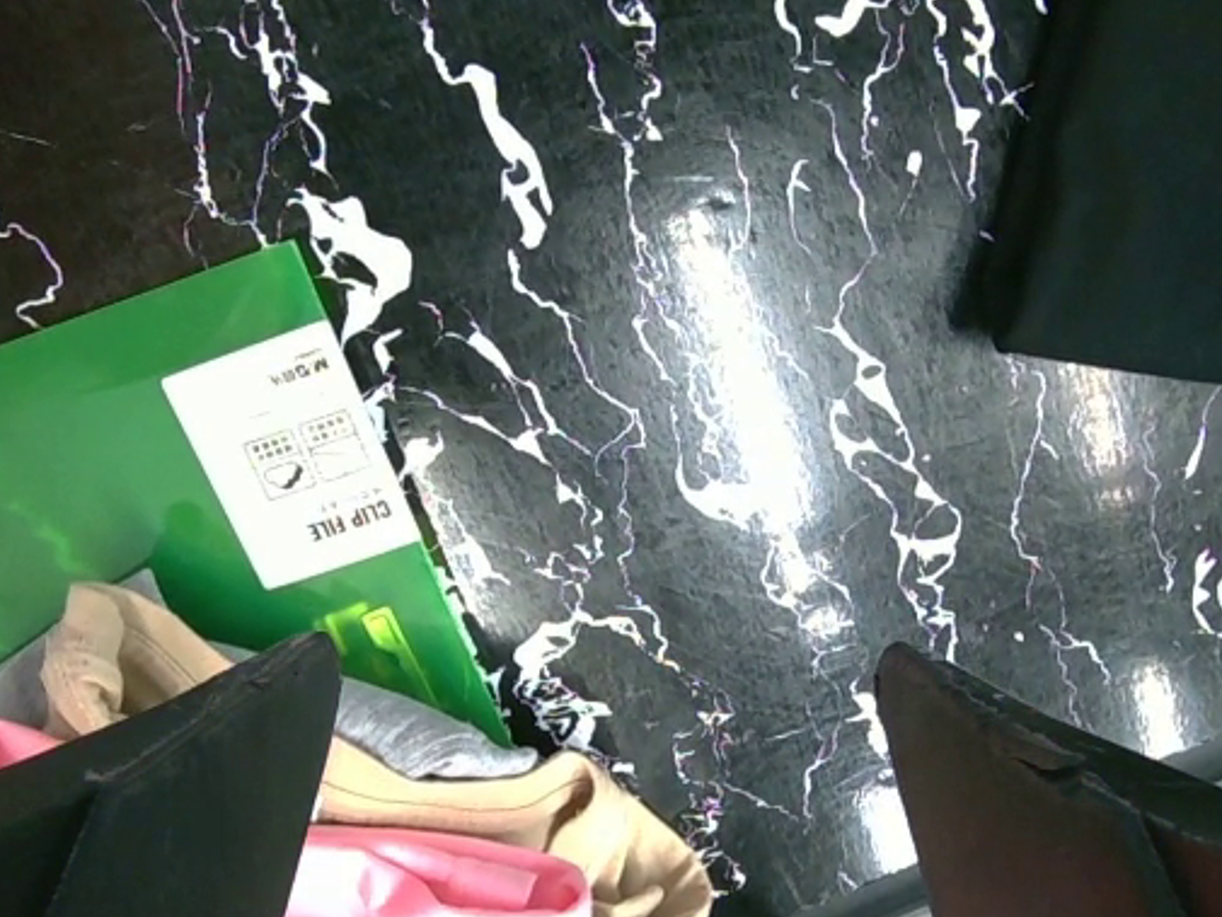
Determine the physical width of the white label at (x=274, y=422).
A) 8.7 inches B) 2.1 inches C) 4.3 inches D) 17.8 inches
B
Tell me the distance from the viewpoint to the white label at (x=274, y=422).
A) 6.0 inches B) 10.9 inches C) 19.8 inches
B
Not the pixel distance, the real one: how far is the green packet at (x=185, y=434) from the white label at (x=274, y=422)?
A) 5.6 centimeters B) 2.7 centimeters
B
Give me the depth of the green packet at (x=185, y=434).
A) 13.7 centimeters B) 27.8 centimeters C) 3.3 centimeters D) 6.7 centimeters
B
